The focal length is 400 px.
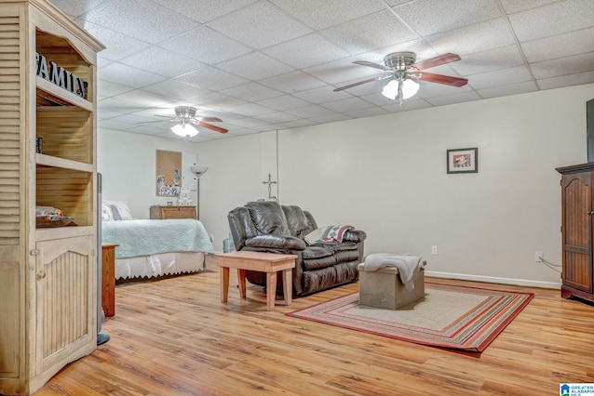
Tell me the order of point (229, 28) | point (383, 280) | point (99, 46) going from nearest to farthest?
point (99, 46)
point (229, 28)
point (383, 280)

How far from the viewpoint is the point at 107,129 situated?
22.3 feet

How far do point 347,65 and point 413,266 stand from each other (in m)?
2.04

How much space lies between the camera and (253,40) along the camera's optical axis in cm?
332

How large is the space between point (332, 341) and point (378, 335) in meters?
0.37

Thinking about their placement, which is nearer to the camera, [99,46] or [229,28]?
[99,46]

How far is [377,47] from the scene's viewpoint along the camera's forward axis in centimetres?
350

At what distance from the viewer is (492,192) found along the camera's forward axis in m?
5.10

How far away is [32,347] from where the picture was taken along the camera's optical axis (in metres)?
2.03

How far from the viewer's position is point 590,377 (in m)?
2.17

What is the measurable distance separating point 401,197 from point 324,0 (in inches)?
144

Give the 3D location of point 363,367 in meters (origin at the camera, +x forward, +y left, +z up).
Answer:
(2.34, -0.39, -1.00)

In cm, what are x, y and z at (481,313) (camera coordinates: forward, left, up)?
(351, -163, -102)

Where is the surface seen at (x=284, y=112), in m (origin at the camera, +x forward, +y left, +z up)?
(5.89, 0.19, 1.26)

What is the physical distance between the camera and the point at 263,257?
12.9 ft

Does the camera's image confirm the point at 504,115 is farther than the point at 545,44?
Yes

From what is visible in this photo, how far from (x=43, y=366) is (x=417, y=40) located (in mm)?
3460

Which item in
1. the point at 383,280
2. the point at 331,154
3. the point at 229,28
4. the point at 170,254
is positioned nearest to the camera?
the point at 229,28

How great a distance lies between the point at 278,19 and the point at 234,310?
8.30 ft

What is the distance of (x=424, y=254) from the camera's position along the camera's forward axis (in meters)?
5.60

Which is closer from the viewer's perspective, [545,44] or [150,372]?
[150,372]

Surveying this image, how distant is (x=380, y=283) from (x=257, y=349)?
1.47m

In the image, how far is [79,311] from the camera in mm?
2458
